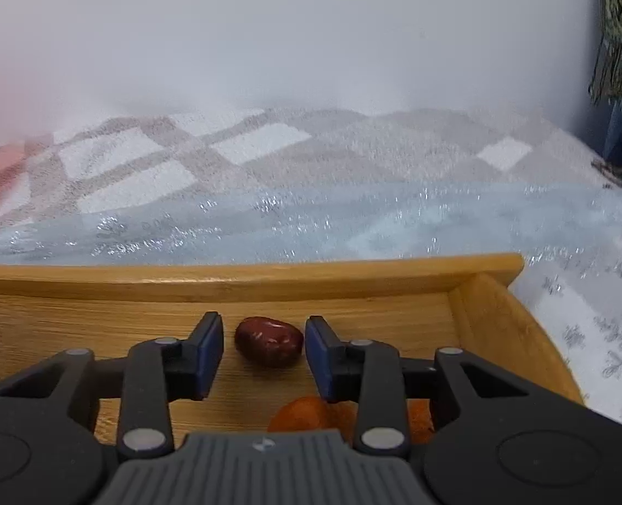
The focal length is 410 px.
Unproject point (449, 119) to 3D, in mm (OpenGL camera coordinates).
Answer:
(152, 139, -406)

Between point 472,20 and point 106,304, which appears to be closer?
point 106,304

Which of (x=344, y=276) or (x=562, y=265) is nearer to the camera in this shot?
(x=344, y=276)

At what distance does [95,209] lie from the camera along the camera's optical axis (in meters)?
0.285

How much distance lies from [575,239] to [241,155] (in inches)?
10.96

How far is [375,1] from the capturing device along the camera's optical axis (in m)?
0.364

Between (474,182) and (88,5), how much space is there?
42.4cm

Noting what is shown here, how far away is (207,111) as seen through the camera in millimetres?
436

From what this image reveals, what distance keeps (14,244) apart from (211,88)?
0.286 metres

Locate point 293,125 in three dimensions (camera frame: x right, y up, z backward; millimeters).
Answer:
(-16, 127, -396)

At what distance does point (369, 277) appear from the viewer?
196mm

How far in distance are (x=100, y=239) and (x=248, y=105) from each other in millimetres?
272

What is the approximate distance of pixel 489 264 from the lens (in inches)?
7.77

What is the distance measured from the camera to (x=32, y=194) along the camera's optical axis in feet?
0.992

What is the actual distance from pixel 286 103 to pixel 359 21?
0.411ft

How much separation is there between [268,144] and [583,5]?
42.9 cm

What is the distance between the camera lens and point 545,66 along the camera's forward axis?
0.411 meters

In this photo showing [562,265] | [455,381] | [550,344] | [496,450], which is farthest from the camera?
[562,265]

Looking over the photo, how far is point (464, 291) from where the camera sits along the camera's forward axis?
198 millimetres

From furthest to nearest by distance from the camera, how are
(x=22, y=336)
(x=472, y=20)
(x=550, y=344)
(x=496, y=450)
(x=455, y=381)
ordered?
(x=472, y=20) → (x=22, y=336) → (x=550, y=344) → (x=455, y=381) → (x=496, y=450)

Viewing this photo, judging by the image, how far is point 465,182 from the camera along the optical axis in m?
0.301

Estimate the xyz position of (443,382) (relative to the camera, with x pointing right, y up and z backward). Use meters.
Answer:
(0.029, -0.029, -0.083)
